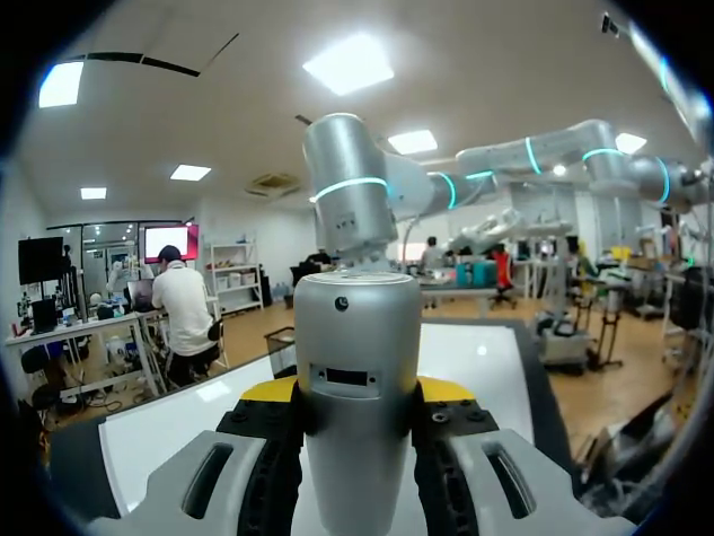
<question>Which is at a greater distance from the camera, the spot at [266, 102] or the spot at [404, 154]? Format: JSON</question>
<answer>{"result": "spot at [404, 154]"}</answer>
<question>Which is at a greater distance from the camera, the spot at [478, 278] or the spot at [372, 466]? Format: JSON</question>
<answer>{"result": "spot at [478, 278]"}</answer>
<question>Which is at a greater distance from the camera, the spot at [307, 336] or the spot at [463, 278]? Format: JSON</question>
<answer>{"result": "spot at [463, 278]"}</answer>
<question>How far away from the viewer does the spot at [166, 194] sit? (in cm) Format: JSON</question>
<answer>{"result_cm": 353}</answer>
